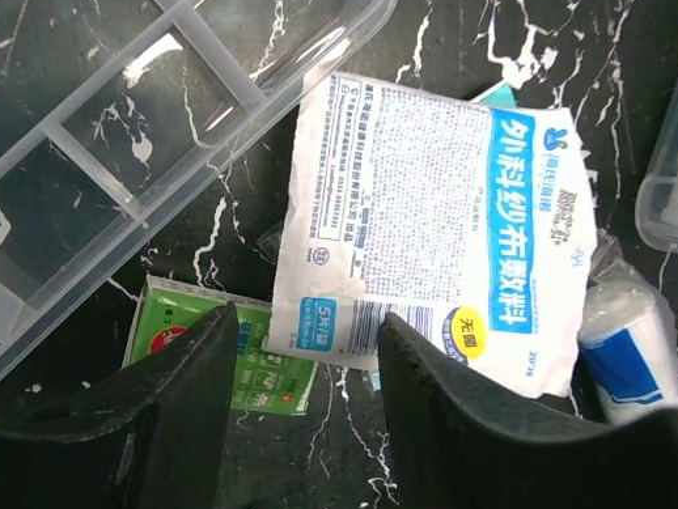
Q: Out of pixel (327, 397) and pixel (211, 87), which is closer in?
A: pixel (211, 87)
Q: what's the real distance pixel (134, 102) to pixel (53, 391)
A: approximately 0.093 m
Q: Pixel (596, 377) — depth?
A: approximately 0.221 m
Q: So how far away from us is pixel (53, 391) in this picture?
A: approximately 0.156 m
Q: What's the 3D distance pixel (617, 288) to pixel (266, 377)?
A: approximately 0.144 m
